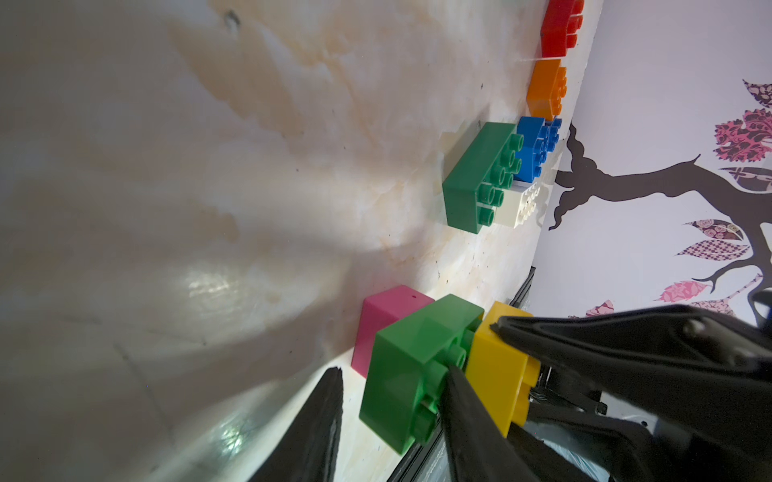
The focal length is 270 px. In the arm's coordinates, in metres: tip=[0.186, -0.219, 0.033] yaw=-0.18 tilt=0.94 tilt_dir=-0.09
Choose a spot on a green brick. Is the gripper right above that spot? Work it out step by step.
Green brick: pixel (400, 375)
Where the gripper would land: (388, 383)
Gap right in the image: about -0.003 m
Gap up in the image: about 0.014 m
Image right, in the arm's axes = (cos(yaw), sin(yaw)) = (cos(-0.18), sin(-0.18)) = (0.984, -0.179)
Image up, in the arm's axes = (-sin(yaw), cos(yaw)) = (0.179, 0.984)
Move = gap right * image right + gap up * image up = -0.003 * (0.984, -0.179) + 0.014 * (0.179, 0.984) = (0.000, 0.014) m
Goal = tip + move = (0.186, -0.219) + (0.000, 0.014) = (0.186, -0.205) m
Length of the move = sqrt(0.000^2 + 0.014^2) = 0.014 m
Lined up (within 0.02 m)? 0.014 < 0.02, so yes
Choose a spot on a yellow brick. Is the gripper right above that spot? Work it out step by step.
Yellow brick: pixel (496, 375)
Where the gripper would land: (388, 383)
Gap right in the image: about 0.025 m
Gap up in the image: about 0.002 m
Image right, in the arm's axes = (cos(yaw), sin(yaw)) = (cos(-0.18), sin(-0.18)) = (0.984, -0.179)
Image up, in the arm's axes = (-sin(yaw), cos(yaw)) = (0.179, 0.984)
Move = gap right * image right + gap up * image up = 0.025 * (0.984, -0.179) + 0.002 * (0.179, 0.984) = (0.025, -0.003) m
Goal = tip + move = (0.186, -0.219) + (0.025, -0.003) = (0.211, -0.222) m
Length of the move = sqrt(0.025^2 + (-0.003)^2) = 0.025 m
Lined up (within 0.02 m)? 0.025 >= 0.02, so no
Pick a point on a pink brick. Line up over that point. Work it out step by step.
Pink brick: pixel (384, 317)
Where the gripper would land: (388, 383)
Gap right in the image: about 0.013 m
Gap up in the image: about 0.014 m
Image right, in the arm's axes = (cos(yaw), sin(yaw)) = (cos(-0.18), sin(-0.18)) = (0.984, -0.179)
Image up, in the arm's axes = (-sin(yaw), cos(yaw)) = (0.179, 0.984)
Move = gap right * image right + gap up * image up = 0.013 * (0.984, -0.179) + 0.014 * (0.179, 0.984) = (0.015, 0.011) m
Goal = tip + move = (0.186, -0.219) + (0.015, 0.011) = (0.201, -0.208) m
Length of the move = sqrt(0.015^2 + 0.011^2) = 0.019 m
Lined up before moving (within 0.02 m)? 0.019 < 0.02, so yes
